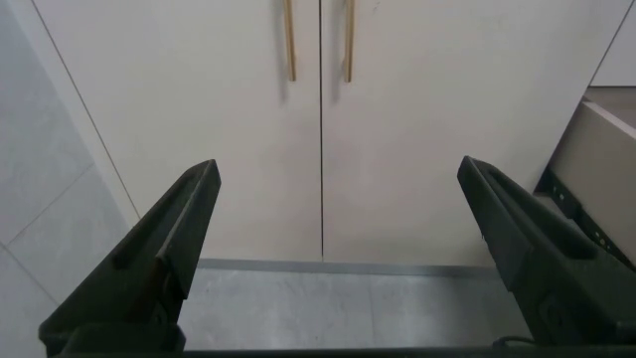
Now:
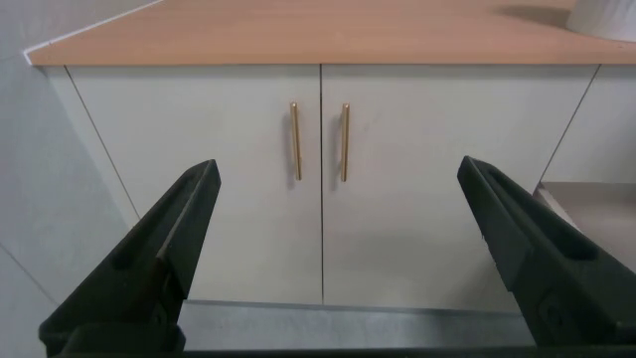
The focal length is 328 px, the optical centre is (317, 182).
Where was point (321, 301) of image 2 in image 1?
[321, 259]
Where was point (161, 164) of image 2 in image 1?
[127, 68]
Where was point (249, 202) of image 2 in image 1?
[235, 121]
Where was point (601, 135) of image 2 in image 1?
out of view
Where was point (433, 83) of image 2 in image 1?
out of view
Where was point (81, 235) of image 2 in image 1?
[29, 152]
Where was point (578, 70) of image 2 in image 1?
out of view
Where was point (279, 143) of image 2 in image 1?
[269, 33]
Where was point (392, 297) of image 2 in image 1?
[401, 251]
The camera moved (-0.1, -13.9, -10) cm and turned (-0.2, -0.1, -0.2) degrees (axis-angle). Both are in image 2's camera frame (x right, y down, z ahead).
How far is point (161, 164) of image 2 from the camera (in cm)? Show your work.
In image 1: (127, 68)
Lens distortion: small
Without the rotation = (127, 68) rotated by (0.2, 0.1, 0.2) degrees = (128, 66)
Disparity in y = 66 - 164 = -98 px
Pixels from centre = 66 - 182 = -116 px
Depth = (focal length × move down - pixels from centre × move ahead) / disparity = (328 × (-13.9) - (-116) × (-10)) / (-98) = (-4559.2 - 1160) / (-98) = -5719.2 / (-98) = 58.4 cm
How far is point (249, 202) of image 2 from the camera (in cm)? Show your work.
In image 1: (235, 121)
Lens distortion: small
Without the rotation = (235, 121) rotated by (0.2, 0.1, 0.2) degrees = (236, 120)
Disparity in y = 120 - 202 = -82 px
Pixels from centre = 120 - 182 = -62 px
Depth = (focal length × move down - pixels from centre × move ahead) / disparity = (328 × (-13.9) - (-62) × (-10)) / (-82) = (-4559.2 - 620) / (-82) = -5179.2 / (-82) = 63.2 cm
